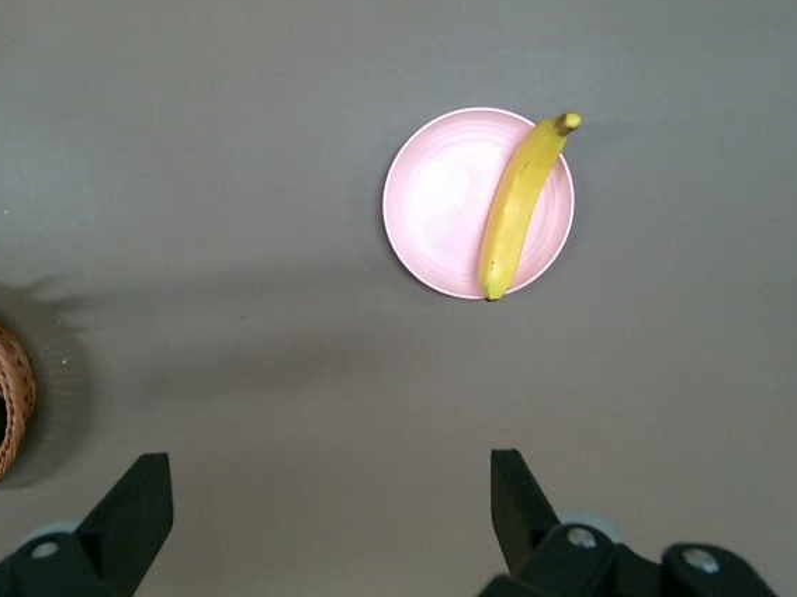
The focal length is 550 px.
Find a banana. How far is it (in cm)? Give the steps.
Pixel: (525, 176)
Edges: (482, 288), (555, 116)
Size in pixels = √((555 - 482)² + (288 - 116)²) = 187 px
Real size ≈ 17.9 cm
Distance from the camera = focal length × real size / size in pixels = 550 × 17.9 / 187 = 52.6 cm
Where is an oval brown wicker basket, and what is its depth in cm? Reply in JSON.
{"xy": [0, 365], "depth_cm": 55.0}
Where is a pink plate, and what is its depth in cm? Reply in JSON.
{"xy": [443, 176], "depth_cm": 57.7}
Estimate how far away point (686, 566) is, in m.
0.09
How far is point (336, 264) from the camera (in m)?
0.60
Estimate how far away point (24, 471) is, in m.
0.64
